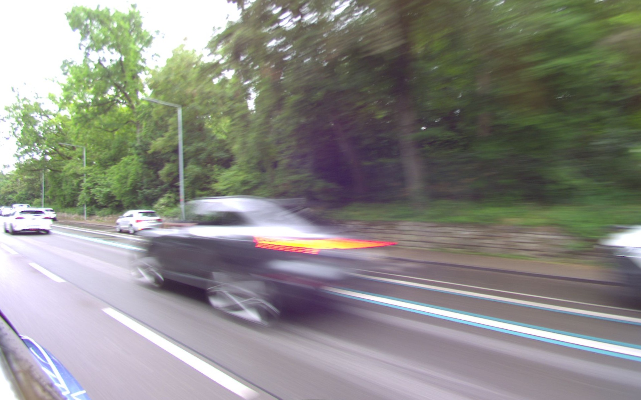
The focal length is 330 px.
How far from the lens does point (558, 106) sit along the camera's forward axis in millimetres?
9687

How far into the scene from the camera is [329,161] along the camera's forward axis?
58.8 ft

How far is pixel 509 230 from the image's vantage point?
1000cm

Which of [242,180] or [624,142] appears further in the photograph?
[242,180]

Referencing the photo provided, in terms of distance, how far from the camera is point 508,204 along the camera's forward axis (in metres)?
11.4

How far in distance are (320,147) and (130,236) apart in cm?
1140

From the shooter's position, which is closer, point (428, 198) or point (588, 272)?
point (588, 272)

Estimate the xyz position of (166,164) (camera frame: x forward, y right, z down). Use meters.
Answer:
(24.50, -10.99, -2.46)

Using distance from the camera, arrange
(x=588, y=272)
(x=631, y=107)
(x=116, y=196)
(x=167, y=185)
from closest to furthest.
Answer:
(x=588, y=272) → (x=631, y=107) → (x=167, y=185) → (x=116, y=196)

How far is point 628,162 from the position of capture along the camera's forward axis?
11.1 m

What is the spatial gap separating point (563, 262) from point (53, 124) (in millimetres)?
50094

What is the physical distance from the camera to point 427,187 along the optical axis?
40.6ft

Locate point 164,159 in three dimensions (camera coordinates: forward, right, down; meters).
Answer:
(26.89, -12.16, -3.12)

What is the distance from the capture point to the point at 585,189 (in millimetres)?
10564

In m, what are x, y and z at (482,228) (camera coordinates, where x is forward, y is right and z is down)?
(10.46, 5.26, 0.91)

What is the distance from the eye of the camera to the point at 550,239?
30.4 feet

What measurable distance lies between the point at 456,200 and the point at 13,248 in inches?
652

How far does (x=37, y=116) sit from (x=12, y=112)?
263cm

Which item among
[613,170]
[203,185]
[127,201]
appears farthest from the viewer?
[127,201]

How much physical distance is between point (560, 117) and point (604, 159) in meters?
4.46

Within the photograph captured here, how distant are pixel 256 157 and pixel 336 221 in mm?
13624

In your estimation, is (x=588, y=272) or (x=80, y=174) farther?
(x=80, y=174)

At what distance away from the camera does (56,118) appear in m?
45.2
